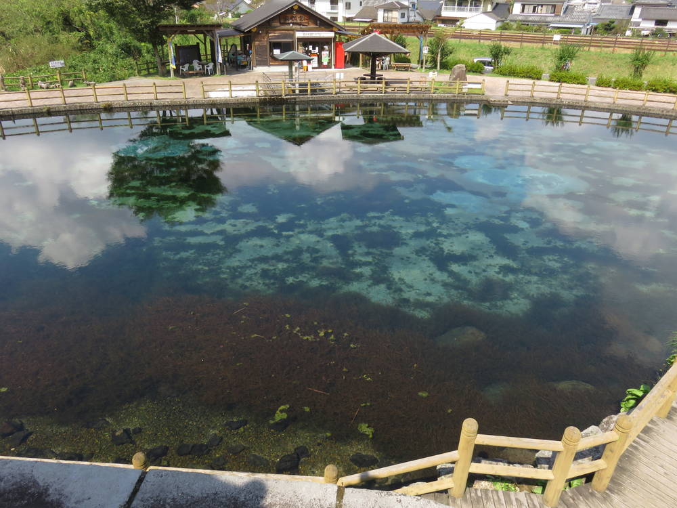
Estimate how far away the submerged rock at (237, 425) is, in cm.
710.9
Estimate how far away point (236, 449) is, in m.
6.69
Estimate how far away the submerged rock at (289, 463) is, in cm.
647.3
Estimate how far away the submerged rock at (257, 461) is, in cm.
652.0
